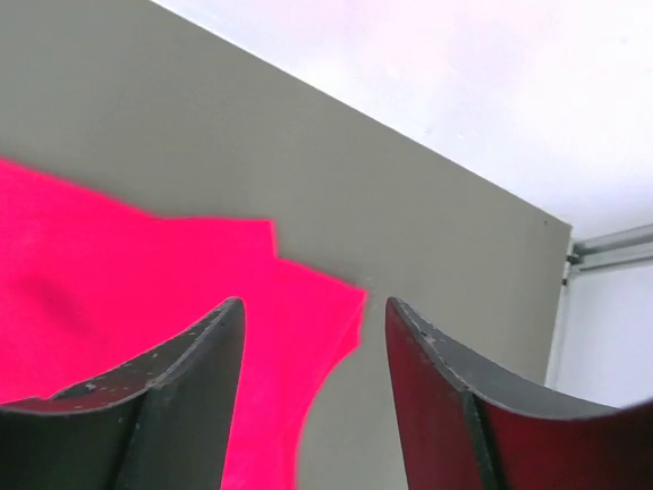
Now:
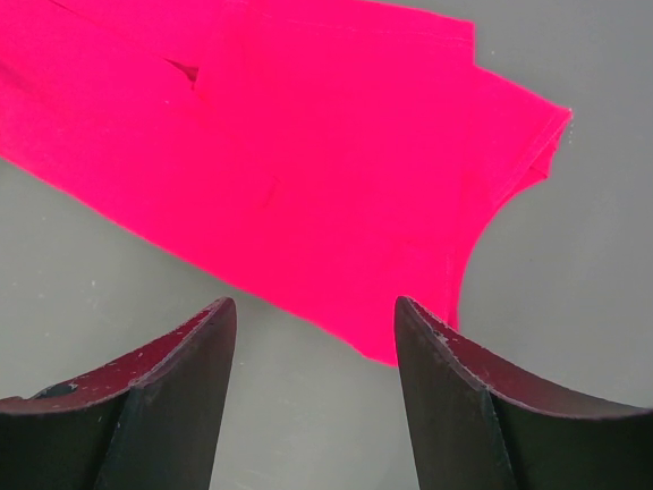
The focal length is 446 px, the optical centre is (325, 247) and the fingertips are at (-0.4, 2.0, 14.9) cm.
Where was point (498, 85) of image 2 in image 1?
[300, 274]
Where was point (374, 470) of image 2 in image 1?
out of view
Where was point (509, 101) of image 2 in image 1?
[312, 287]
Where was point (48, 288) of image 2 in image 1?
out of view
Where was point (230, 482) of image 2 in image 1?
out of view
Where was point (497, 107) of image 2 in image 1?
[302, 294]
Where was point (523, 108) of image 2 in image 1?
[325, 292]
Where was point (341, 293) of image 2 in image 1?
out of view
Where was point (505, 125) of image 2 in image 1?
[311, 310]
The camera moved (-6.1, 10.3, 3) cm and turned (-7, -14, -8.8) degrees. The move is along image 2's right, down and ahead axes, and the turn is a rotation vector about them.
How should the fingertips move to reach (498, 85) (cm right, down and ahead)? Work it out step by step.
Same point in image 1: (300, 274)
Lens distortion: small
Corrected for the turn = (300, 274) rotated by (7, 14, 8.8) degrees = (410, 224)
Parallax in y = 224 - 85 = 139 px
Pixels from centre = 224 - 247 = -23 px
Depth = (focal length * move down - pixels from centre * move ahead) / parallax = (446 * 10.3 - (-23) * 3) / 139 = (4593.8 - (-69)) / 139 = 4662.8 / 139 = 33.5 cm
Right of the camera: about 13.1 cm
Down from the camera: about -12.3 cm
From the fingertips = (right, down, depth) - fingertips = (13.1, -12.3, 33.5) - (-0.4, 2.0, 14.9) = (13.5, -14.3, 18.6) cm
If I closed now, would that point be between the fingertips? no
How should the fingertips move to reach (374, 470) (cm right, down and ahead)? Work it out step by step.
Same point in image 1: out of view, so can't triangulate
Depth by eye: about 32.2 cm
Right of the camera = (x - centre x) * depth / focal length = (374 - 325) * 32.2 / 446 = 3.5 cm
Down from the camera = (y - centre y) * depth / focal length = (470 - 247) * 32.2 / 446 = 16.1 cm
From the fingertips = (right, down, depth) - fingertips = (3.5, 16.1, 32.2) - (-0.4, 2.0, 14.9) = (3.9, 14.1, 17.3) cm
If I closed now, would that point be between the fingertips? no
